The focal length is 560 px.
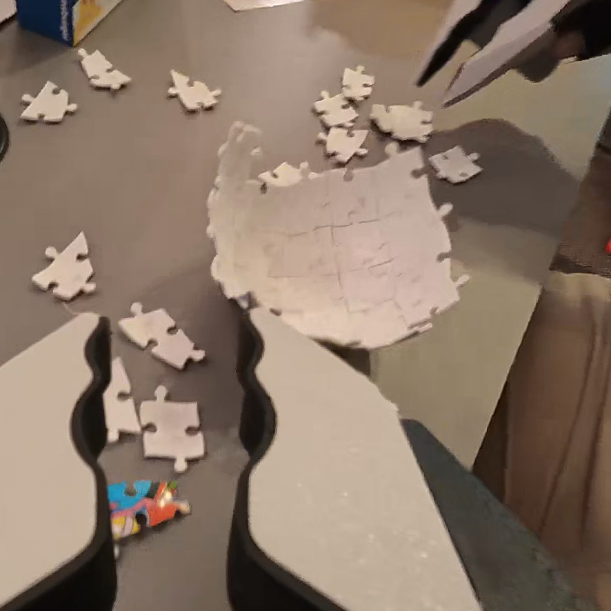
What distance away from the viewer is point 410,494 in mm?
82

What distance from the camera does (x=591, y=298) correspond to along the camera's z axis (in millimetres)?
457

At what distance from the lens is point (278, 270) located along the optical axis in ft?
1.046

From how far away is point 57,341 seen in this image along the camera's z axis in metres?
0.104

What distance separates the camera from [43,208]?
298mm

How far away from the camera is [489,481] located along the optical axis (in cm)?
37.7

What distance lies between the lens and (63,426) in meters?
0.082

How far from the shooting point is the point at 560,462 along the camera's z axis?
0.367m

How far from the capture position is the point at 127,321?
267 mm

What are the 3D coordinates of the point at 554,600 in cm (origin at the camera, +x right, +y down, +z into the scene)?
(2.8, 3.5, 7.1)
